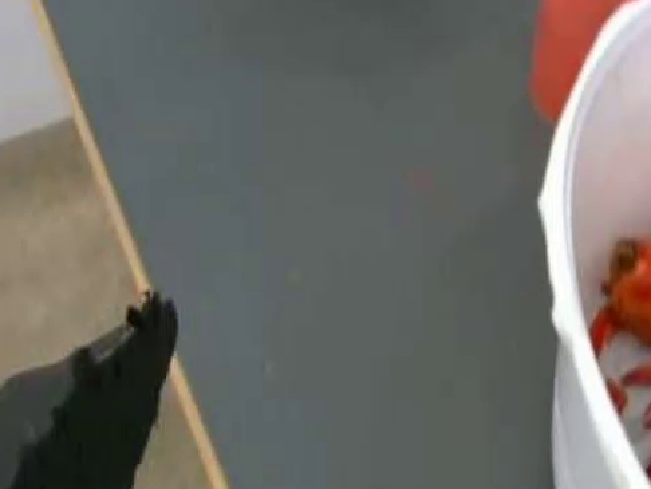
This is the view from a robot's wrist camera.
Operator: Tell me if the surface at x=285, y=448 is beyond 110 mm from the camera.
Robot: Yes.
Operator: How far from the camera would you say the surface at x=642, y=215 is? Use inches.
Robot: About 9.8 in.
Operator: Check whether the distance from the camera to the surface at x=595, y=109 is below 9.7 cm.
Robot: No.
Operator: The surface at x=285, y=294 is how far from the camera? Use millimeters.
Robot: About 273 mm.
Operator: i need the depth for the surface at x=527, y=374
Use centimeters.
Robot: About 24.7 cm.
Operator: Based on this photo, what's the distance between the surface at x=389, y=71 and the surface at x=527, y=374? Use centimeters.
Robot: About 14.0 cm.
